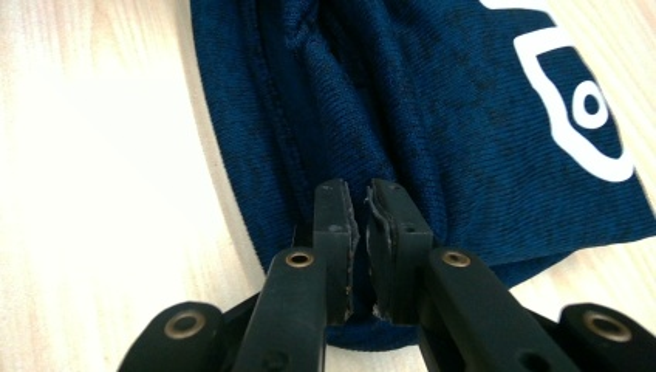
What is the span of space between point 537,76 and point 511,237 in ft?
0.22

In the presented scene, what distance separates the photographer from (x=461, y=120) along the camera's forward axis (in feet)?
0.40

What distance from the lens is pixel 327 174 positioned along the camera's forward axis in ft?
0.40

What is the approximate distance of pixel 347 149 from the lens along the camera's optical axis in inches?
4.20

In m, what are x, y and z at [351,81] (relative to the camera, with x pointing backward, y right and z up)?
(-0.125, 0.009, 0.039)

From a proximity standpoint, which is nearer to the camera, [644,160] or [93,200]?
[93,200]

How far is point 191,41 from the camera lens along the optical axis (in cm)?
16.3

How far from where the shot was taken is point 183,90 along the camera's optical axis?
0.509ft

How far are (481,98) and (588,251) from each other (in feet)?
0.39

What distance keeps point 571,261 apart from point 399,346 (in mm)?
119

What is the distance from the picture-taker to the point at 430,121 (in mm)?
124

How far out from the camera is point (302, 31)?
136 millimetres

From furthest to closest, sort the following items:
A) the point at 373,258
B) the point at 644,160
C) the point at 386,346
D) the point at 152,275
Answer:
1. the point at 644,160
2. the point at 152,275
3. the point at 386,346
4. the point at 373,258

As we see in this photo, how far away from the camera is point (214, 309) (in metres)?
0.06

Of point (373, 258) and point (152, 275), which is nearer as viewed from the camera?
point (373, 258)

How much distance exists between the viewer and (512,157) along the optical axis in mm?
121

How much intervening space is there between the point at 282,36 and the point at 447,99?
0.07m

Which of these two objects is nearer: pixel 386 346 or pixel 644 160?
pixel 386 346

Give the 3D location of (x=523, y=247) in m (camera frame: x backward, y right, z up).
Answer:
(-0.128, 0.075, -0.023)

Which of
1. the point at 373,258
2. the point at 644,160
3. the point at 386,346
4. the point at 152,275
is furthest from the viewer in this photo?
the point at 644,160

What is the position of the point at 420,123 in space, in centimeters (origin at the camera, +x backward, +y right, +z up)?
(-12.2, 3.4, 2.3)

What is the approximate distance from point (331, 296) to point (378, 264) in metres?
0.01

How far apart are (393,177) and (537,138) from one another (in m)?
0.06
